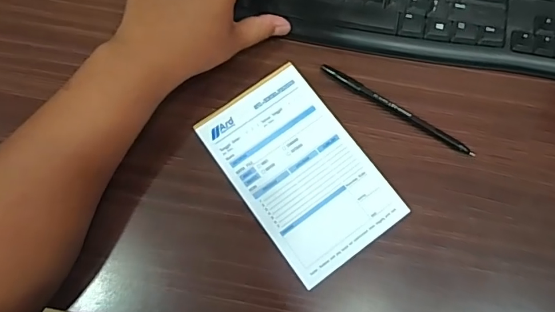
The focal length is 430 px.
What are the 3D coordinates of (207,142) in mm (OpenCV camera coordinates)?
(-61, -12, 372)

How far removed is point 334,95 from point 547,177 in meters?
0.196

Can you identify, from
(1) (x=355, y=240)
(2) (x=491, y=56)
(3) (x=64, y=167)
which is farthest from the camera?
(2) (x=491, y=56)

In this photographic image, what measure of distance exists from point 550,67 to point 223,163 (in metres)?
0.302

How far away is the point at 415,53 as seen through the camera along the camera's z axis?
1.289 ft

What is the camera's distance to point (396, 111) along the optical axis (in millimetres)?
381

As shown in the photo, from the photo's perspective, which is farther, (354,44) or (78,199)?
(354,44)

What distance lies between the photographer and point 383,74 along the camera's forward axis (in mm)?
390

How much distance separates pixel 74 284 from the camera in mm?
347

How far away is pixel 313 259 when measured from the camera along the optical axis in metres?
0.347

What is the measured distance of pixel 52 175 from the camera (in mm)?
291

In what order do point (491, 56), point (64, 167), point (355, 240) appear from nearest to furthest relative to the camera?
point (64, 167) < point (355, 240) < point (491, 56)

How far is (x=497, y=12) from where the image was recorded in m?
0.391

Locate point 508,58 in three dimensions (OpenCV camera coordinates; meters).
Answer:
(0.207, -0.088, 0.386)

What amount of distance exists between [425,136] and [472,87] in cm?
6.4

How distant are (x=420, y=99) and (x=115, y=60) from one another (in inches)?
9.99

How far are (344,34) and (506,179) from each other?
189 mm

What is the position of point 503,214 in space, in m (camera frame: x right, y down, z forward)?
(0.189, 0.049, 0.360)

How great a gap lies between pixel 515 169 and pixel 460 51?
0.376 feet

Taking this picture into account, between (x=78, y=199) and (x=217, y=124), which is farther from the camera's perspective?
(x=217, y=124)

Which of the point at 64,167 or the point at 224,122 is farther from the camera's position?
the point at 224,122

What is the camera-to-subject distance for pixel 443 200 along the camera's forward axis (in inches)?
14.19

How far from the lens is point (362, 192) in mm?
362
